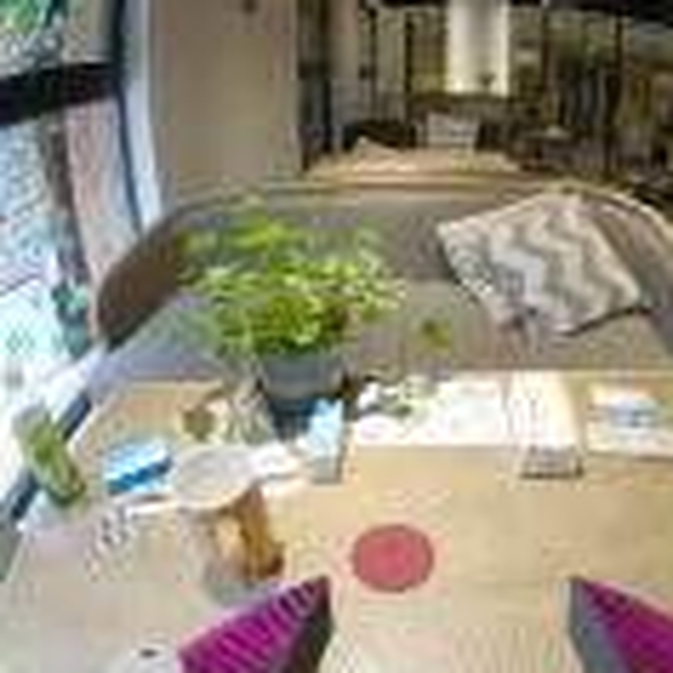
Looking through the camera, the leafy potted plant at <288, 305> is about 63.4cm away.
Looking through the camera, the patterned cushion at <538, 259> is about 132.7cm away.
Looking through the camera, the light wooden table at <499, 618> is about 39.5cm away.
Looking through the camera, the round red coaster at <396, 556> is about 48.3cm away.
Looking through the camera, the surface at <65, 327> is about 151.3cm away.
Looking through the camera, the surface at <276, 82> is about 298.9cm away.
